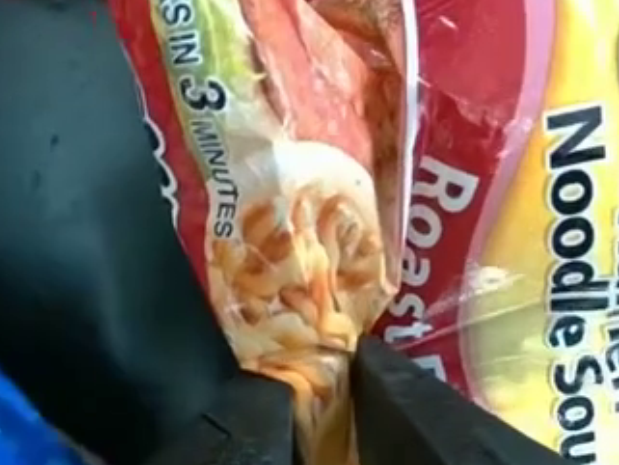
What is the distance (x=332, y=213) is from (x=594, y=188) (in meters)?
0.042

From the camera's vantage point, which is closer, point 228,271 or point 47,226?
point 228,271

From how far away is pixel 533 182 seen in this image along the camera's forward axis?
101mm

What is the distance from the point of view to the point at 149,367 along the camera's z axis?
0.140 metres

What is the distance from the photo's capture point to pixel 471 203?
10.2 cm

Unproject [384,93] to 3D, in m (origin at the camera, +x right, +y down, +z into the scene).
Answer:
(0.012, -0.022, 0.101)

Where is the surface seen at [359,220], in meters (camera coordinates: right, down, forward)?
(0.007, -0.002, 0.097)

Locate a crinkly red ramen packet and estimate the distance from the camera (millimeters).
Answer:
(438,209), 103 millimeters

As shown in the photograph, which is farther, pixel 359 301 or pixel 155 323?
pixel 155 323

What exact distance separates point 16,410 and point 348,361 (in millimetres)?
58

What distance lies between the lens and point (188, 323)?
141 mm

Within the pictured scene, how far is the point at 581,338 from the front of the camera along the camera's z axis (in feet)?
0.353

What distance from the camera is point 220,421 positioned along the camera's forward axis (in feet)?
0.240

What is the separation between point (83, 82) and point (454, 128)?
0.082m

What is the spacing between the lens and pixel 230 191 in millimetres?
91

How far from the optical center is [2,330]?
0.136 metres

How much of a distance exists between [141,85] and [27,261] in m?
0.063

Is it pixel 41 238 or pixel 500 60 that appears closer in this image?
pixel 500 60
